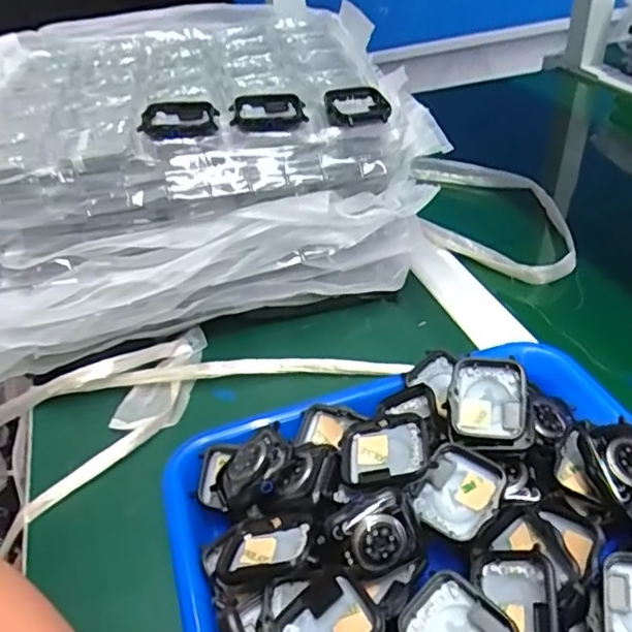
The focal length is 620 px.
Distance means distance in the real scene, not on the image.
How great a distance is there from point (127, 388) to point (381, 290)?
0.640ft

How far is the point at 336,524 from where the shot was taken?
0.903ft

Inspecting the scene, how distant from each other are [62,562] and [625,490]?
0.311 meters

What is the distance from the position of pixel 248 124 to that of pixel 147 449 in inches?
8.39

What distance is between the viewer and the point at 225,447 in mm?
340

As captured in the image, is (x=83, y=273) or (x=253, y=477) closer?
(x=253, y=477)

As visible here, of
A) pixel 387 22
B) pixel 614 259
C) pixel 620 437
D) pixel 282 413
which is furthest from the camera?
pixel 387 22

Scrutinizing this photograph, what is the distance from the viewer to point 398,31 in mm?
1338

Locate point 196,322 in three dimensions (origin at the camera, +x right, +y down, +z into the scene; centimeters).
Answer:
(-8.6, 0.5, 44.5)

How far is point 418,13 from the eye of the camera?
133.0 cm

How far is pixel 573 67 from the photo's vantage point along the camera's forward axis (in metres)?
0.849

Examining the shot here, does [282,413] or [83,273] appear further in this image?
[83,273]

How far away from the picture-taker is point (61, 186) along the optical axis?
15.31 inches

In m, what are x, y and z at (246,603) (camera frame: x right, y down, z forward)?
(-0.031, 0.127, 0.274)

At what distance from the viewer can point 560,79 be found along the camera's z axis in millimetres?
884

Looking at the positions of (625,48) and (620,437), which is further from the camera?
(625,48)

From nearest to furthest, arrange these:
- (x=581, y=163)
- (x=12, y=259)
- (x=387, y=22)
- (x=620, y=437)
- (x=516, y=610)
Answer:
(x=516, y=610) → (x=620, y=437) → (x=12, y=259) → (x=581, y=163) → (x=387, y=22)

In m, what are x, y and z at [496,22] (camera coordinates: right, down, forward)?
(0.445, -0.725, 1.527)

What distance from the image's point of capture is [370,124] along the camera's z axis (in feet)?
1.281

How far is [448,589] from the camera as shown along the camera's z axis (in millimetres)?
273

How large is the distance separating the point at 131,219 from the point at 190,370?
0.350 ft

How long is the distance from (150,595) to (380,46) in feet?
3.939
